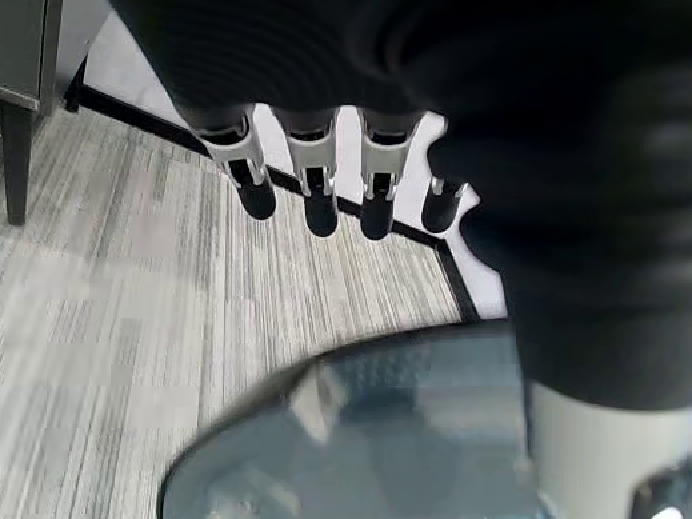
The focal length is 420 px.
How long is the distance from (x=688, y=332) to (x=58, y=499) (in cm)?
59.2

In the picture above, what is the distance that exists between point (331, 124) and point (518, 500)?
144 mm

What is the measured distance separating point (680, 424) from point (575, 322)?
0.087 feet

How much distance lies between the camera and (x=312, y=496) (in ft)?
0.472

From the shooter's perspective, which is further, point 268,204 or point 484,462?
point 268,204

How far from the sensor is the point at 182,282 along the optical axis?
74.0 centimetres

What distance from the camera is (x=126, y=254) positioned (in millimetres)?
709

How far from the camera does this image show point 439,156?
3.01 inches

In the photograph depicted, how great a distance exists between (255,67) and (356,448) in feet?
0.358

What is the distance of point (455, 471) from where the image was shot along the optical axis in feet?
0.403

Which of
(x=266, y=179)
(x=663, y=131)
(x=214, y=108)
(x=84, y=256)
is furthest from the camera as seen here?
(x=84, y=256)

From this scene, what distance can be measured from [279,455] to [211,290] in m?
0.661

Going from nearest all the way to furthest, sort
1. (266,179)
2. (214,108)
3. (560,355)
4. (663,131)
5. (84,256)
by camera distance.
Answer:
(663,131) → (560,355) → (214,108) → (266,179) → (84,256)

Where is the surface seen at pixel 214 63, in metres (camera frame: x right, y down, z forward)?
(-0.026, -0.038, 0.088)

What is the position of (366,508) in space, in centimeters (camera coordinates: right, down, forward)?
(0.7, 8.8, 13.8)

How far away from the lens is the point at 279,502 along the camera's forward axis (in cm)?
15.1

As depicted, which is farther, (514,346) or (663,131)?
(514,346)

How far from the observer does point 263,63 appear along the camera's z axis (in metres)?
0.086

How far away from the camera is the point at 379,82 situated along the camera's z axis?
0.088m

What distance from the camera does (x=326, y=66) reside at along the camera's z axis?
0.278 ft

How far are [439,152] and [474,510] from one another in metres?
0.115

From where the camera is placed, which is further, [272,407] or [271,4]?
[272,407]

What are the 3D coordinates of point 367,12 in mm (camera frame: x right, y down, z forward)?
(3, -37, 67)
